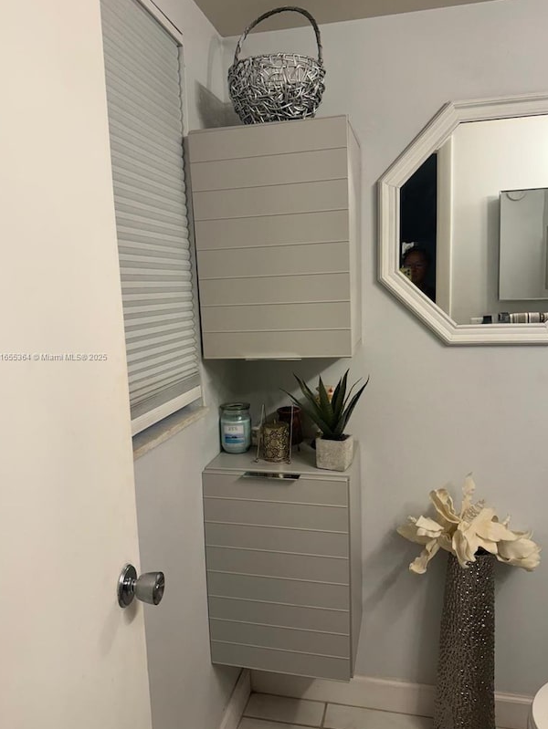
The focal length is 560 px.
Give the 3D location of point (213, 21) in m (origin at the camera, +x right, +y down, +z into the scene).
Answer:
(-0.16, -0.91, 1.49)

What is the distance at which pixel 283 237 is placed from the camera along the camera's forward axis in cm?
133

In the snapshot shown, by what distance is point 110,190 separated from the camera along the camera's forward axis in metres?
0.78

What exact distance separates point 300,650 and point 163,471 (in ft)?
2.15

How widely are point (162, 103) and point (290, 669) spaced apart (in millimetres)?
1445

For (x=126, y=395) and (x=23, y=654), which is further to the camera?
(x=126, y=395)

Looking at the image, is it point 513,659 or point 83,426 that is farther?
point 513,659

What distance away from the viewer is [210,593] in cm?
154

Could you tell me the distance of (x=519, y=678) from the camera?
1688mm

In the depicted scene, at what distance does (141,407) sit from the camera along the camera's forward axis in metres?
1.15

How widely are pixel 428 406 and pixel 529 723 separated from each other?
78 cm

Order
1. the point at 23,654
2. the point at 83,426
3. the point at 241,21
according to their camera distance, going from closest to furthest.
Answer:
the point at 23,654, the point at 83,426, the point at 241,21

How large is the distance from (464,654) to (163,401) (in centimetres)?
108

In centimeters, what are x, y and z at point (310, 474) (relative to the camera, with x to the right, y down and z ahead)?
(9, 28, 144)

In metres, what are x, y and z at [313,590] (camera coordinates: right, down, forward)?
(0.10, 0.59, 1.47)

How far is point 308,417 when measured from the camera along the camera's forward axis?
5.53 feet

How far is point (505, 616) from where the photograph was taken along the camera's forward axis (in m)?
1.67

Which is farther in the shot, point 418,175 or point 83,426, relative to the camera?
point 418,175

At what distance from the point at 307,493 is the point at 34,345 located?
966 millimetres

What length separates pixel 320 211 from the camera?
1.31 meters

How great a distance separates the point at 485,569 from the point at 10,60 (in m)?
1.53

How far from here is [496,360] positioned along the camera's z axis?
1.57 meters

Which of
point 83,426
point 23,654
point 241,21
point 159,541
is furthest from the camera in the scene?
point 241,21
